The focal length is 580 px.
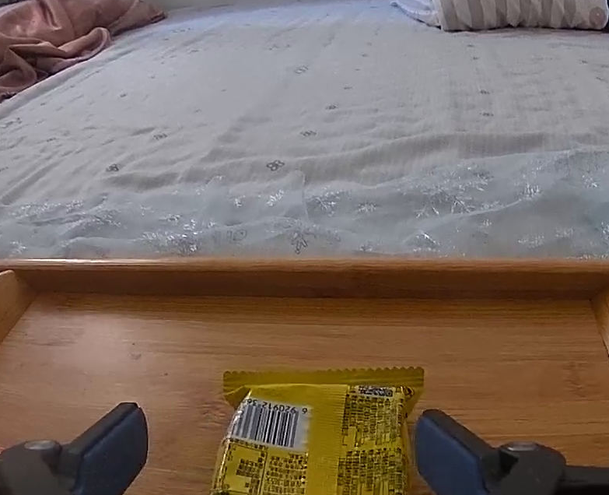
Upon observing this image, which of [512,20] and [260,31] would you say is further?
[260,31]

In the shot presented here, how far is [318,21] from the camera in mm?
1074

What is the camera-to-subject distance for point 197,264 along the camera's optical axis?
0.945ft

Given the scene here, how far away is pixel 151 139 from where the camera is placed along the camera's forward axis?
1.792 ft

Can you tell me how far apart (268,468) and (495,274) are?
14.6cm

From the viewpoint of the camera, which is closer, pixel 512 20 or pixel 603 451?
pixel 603 451

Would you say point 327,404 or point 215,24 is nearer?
point 327,404

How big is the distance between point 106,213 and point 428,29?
73.6 centimetres

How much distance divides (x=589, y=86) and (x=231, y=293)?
1.752 feet

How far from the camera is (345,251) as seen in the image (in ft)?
1.026

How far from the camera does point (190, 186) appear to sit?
1.392ft

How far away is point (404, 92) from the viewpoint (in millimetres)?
609

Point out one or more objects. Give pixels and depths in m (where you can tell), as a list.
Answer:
- tray (313,327): 0.262 m
- pink blanket (49,39)
- yellow snack packet (325,472): 0.173 m

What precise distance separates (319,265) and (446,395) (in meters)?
0.091

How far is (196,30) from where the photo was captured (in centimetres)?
117.3

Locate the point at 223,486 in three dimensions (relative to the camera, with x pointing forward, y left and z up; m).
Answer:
(0.166, 0.025, -0.073)

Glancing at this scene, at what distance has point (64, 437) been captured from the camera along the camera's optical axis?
21.5cm

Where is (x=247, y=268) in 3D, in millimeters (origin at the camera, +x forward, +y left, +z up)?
(282, 28, -10)
